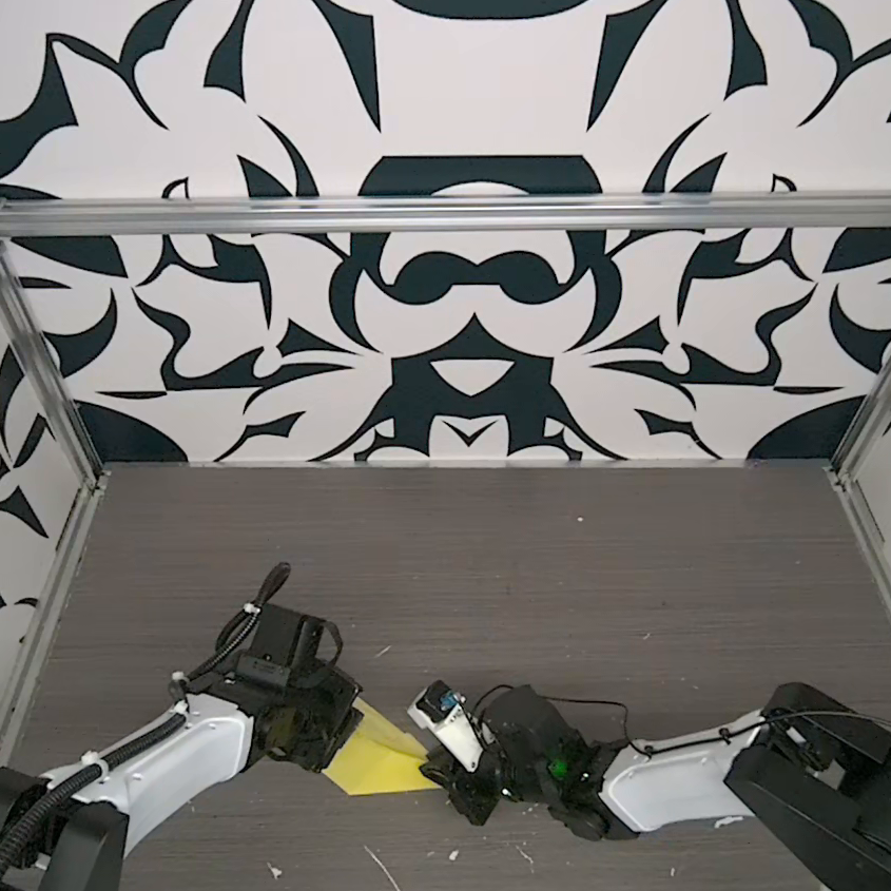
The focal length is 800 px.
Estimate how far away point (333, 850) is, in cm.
87.4
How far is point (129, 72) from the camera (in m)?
0.849
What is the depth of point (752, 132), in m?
0.909
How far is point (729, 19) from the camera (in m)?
0.817
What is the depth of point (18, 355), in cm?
109.1
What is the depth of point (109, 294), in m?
1.061
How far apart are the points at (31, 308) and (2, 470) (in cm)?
21.9
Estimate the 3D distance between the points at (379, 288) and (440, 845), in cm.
70.0
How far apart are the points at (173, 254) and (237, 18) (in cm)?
29.2
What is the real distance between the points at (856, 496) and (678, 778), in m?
0.869
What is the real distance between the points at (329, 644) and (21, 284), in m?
0.678
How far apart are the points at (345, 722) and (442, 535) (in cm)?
41.8
